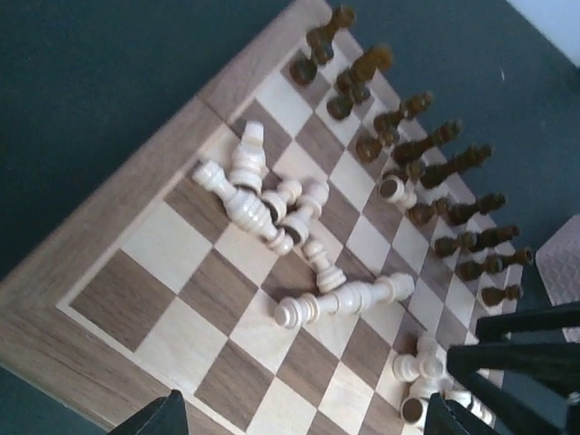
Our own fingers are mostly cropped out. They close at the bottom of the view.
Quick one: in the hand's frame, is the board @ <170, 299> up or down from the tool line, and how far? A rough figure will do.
down: 2 cm

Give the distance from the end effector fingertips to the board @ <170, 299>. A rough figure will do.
11 cm

